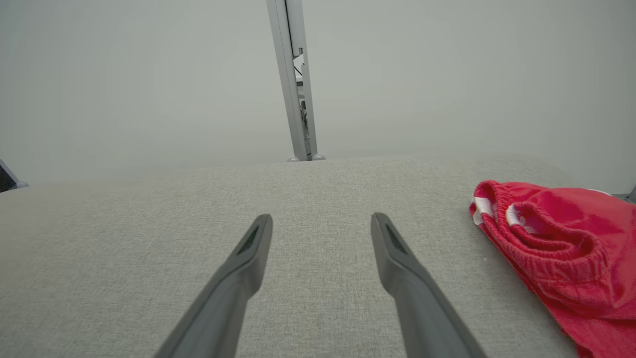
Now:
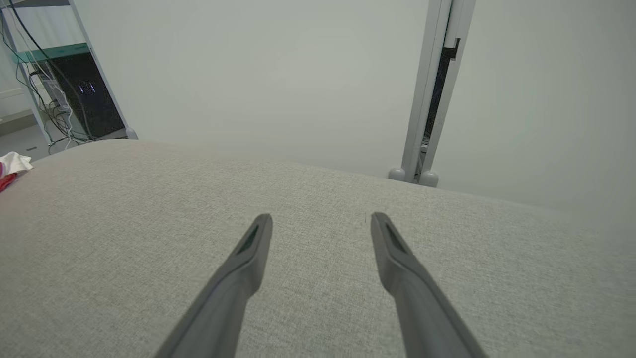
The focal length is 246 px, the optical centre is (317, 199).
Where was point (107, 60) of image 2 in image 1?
out of view
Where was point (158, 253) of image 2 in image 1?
[76, 251]
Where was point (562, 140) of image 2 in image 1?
[395, 109]
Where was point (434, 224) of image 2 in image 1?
[287, 181]
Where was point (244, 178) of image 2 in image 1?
[143, 188]
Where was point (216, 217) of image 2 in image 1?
[121, 217]
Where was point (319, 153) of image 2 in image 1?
[223, 161]
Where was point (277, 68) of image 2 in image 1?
[162, 94]
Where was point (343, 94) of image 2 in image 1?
[227, 106]
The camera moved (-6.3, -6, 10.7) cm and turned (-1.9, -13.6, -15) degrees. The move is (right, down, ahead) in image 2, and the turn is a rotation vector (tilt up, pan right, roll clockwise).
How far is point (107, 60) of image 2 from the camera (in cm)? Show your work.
Match in image 1: out of view, so can't triangulate
Estimated depth ≈ 75.5 cm
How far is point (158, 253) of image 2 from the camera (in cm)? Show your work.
Match in image 1: (76, 251)
Lens distortion: too large to triangulate
Estimated depth ≈ 20.4 cm
